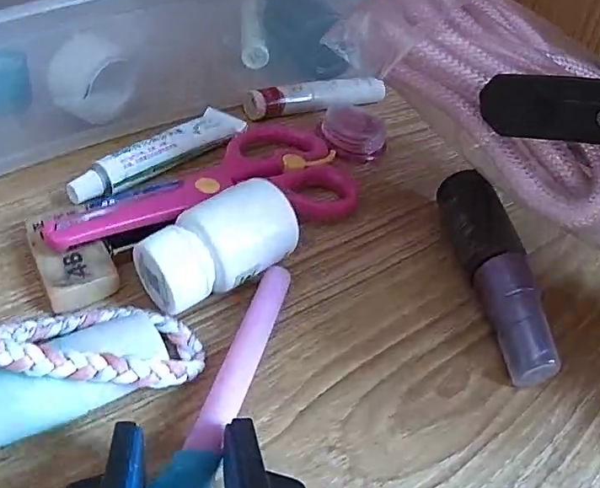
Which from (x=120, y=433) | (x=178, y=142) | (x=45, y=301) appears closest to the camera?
(x=120, y=433)

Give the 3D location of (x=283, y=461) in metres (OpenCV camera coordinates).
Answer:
(-0.003, 0.060, 0.135)

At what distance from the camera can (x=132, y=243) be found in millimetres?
170

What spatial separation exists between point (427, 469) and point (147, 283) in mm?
105

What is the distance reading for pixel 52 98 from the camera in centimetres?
18.1

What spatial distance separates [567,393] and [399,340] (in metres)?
0.073

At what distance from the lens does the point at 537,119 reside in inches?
5.35

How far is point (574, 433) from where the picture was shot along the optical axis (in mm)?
162

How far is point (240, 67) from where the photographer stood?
0.237m

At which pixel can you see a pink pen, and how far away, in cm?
[238,357], 14.2 cm

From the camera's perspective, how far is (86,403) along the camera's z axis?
4.86 inches

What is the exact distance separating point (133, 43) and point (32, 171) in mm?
69

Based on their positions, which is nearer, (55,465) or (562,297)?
(55,465)

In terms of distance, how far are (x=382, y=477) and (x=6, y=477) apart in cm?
10.6

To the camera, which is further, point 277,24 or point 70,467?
point 277,24

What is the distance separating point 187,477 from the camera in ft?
0.356

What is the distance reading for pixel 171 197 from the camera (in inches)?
7.00

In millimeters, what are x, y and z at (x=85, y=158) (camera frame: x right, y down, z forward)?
(-91, -39, 208)
